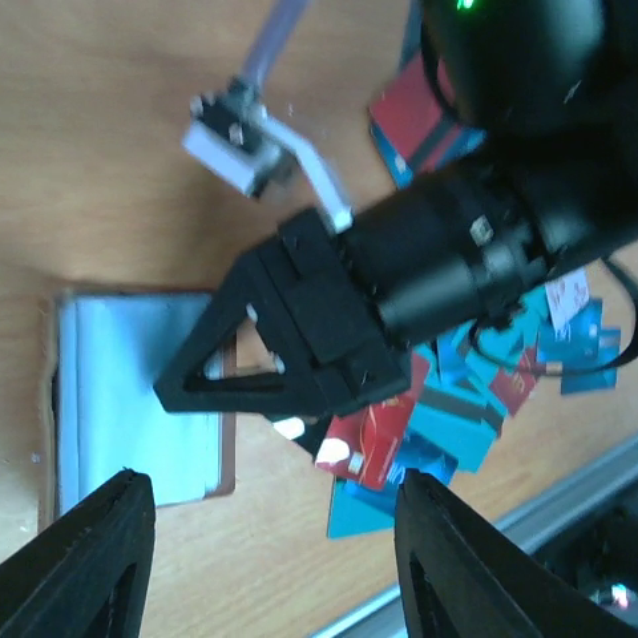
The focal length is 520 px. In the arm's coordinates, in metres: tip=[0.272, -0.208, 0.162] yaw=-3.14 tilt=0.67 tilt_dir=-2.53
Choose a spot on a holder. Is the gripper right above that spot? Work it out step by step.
Holder: pixel (136, 414)
Going straight down, the gripper lands at: (92, 370)
Error right in the image: about 0.018 m
Error up in the image: about -0.021 m
Image right, in the arm's axes = (cos(yaw), sin(yaw)) = (cos(-3.14), sin(-3.14)) = (-1.000, -0.002)
Image up, in the arm's axes = (-sin(yaw), cos(yaw)) = (0.002, -1.000)
Move = error right * image right + error up * image up = 0.018 * (-1.000, -0.002) + (-0.021) * (0.002, -1.000) = (-0.018, 0.021) m
Goal = tip + move = (0.272, -0.208) + (-0.018, 0.021) = (0.254, -0.187) m
Length of the move = sqrt((-0.018)^2 + 0.021^2) = 0.028 m
Lined up (within 0.02 m)? 0.028 >= 0.02, so no
